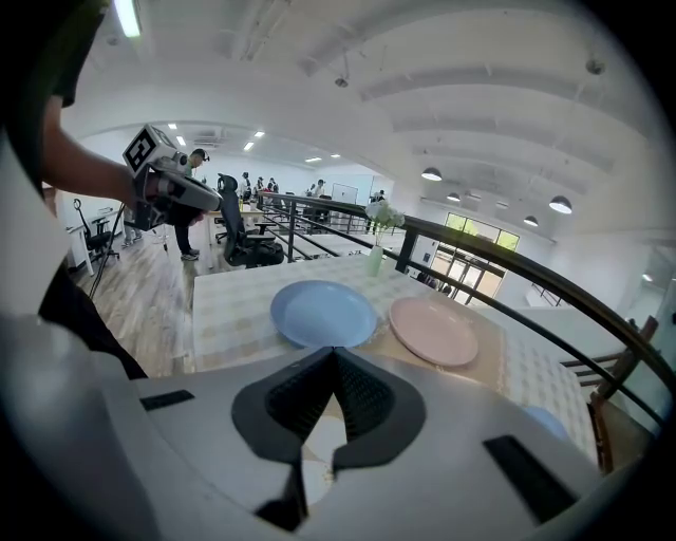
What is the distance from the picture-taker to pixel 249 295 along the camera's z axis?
0.403 metres

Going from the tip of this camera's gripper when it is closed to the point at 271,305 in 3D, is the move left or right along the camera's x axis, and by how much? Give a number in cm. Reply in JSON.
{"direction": "left", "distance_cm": 13.8}

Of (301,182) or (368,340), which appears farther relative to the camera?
(301,182)

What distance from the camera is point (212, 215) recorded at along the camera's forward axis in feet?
5.336

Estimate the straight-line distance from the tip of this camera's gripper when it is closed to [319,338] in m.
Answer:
0.232

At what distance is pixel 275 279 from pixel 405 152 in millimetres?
5510

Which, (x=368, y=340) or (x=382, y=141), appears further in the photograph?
(x=382, y=141)

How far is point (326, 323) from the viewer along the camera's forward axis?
1.185 feet

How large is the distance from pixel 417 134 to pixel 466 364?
5047mm

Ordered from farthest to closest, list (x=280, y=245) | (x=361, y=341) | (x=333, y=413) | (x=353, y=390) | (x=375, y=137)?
1. (x=375, y=137)
2. (x=280, y=245)
3. (x=361, y=341)
4. (x=333, y=413)
5. (x=353, y=390)

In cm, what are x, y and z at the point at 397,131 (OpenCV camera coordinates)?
(163.3, -368.2, 335.5)

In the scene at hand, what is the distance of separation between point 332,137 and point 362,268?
13.385 feet

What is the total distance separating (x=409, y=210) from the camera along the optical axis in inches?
221.73

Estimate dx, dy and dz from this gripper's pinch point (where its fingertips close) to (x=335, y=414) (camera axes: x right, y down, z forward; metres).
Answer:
(0.005, 0.159, 0.077)

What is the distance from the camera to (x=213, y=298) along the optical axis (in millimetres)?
354

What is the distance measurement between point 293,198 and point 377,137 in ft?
11.968

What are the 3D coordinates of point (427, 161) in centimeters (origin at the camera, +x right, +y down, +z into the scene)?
(278.4, -331.1, 398.7)

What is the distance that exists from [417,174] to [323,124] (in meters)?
3.610

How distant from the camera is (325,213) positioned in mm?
4135

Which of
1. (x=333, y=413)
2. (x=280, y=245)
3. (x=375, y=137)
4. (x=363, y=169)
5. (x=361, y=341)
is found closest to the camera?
(x=333, y=413)

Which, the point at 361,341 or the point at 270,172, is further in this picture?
the point at 270,172

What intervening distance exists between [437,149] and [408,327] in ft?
17.076

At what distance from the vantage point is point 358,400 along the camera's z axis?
0.259 ft

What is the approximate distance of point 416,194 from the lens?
546.2 cm

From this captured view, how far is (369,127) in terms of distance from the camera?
10.534 feet

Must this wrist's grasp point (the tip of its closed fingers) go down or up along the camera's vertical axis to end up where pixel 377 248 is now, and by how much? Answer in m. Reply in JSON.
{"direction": "up", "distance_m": 0.131}

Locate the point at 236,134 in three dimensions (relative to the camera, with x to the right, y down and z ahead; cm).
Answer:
(-304.3, -404.5, 348.7)
